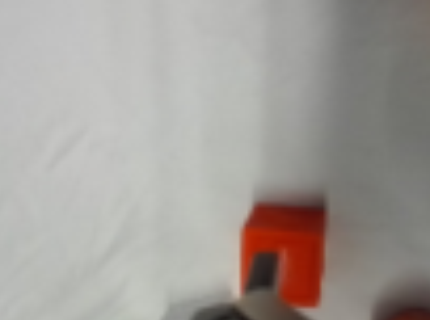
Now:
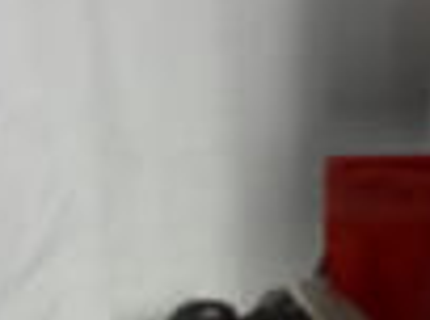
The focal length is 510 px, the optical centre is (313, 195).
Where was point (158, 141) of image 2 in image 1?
[205, 166]
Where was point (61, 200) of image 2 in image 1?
[130, 207]
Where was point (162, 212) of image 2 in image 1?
[207, 219]
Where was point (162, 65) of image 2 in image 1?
[210, 109]
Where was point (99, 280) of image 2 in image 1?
[157, 268]
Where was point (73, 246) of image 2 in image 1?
[139, 242]
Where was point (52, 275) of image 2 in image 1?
[122, 263]
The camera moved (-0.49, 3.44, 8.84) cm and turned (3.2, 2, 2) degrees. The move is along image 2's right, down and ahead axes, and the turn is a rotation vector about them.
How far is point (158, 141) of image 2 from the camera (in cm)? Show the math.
Match in image 1: (205, 166)
Lens distortion: small
Corrected for the turn = (205, 166) rotated by (-3.2, -2, -2) degrees = (186, 199)
Disparity in y = 199 - 141 = 58 px
Pixels from centre = 199 - 195 = 4 px
Depth = (focal length * move down - pixels from centre * move ahead) / disparity = (510 * 3.44 - 4 * 8.84) / 58 = (1754.4 - 35.36) / 58 = 1719.04 / 58 = 29.6 cm
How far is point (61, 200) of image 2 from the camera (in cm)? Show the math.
Match in image 1: (130, 207)
Lens distortion: small
Corrected for the turn = (130, 207) rotated by (-3.2, -2, -2) degrees = (110, 243)
Disparity in x = 110 - 61 = 49 px
Pixels from centre = 110 - 313 = -203 px
Depth = (focal length * move right - pixels from centre * move ahead) / disparity = (510 * (-0.49) - (-203) * 8.84) / 49 = (-249.9 - (-1794.52)) / 49 = 1544.62 / 49 = 31.5 cm
